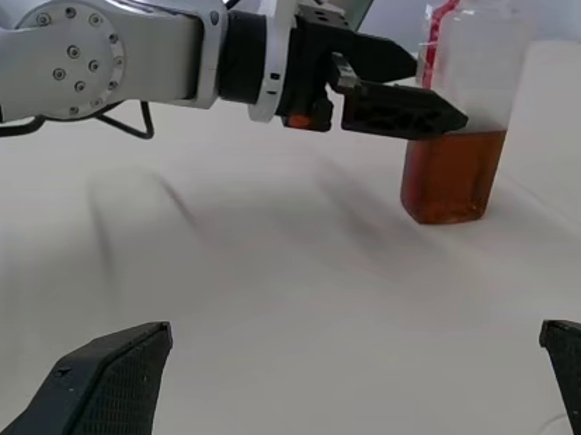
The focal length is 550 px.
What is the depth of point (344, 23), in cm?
30.9
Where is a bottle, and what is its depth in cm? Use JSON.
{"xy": [487, 31], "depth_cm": 30.2}
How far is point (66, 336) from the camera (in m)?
0.28
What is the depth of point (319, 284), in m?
0.31
